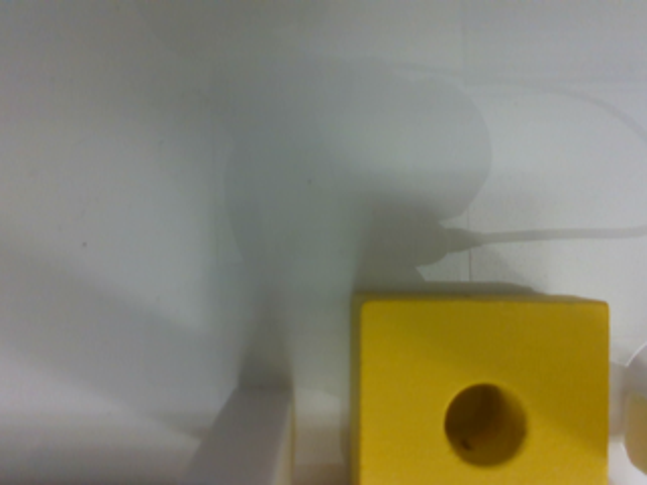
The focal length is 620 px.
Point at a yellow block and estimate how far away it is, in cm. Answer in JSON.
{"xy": [464, 409], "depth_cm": 14.6}
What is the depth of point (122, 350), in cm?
15.1
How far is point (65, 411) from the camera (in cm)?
15.0
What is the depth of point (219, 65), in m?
0.15
